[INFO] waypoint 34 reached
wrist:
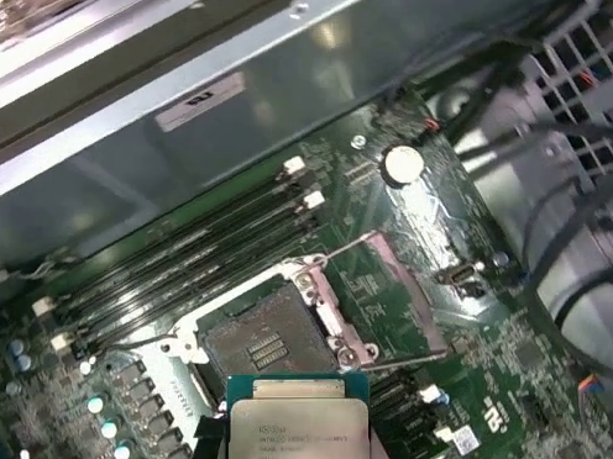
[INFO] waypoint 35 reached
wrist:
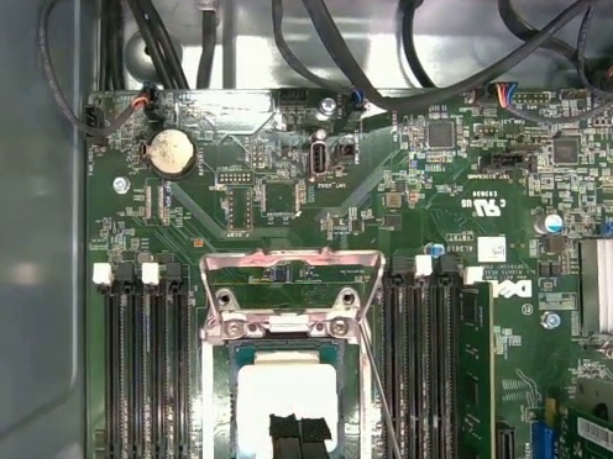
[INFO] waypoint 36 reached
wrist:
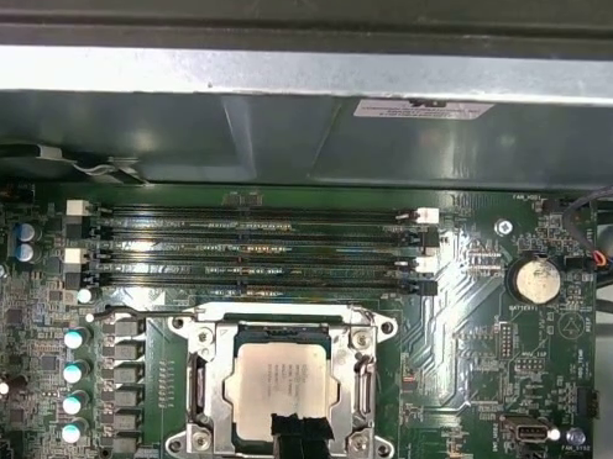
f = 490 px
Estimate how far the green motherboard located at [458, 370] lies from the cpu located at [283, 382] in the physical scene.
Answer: 0.08 metres
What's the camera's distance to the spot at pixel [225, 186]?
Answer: 0.22 metres
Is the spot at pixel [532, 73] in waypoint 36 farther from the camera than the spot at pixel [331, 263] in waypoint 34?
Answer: no
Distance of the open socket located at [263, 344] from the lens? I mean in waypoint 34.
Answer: 0.26 metres
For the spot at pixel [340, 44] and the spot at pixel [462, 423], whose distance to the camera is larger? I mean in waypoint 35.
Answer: the spot at pixel [462, 423]
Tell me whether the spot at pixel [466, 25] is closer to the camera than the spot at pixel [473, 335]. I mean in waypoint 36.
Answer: yes
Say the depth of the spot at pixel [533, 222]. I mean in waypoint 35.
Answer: 0.23 metres
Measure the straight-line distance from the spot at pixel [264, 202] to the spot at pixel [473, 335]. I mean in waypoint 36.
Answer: 0.11 metres
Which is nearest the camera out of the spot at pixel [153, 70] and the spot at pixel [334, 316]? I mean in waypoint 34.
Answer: the spot at pixel [153, 70]
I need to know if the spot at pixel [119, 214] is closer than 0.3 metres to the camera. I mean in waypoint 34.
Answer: yes
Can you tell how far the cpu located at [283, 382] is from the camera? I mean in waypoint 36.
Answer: 0.21 metres
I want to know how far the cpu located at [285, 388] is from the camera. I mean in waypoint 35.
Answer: 0.21 metres
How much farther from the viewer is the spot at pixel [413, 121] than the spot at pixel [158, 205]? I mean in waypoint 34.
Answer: 0.04 metres
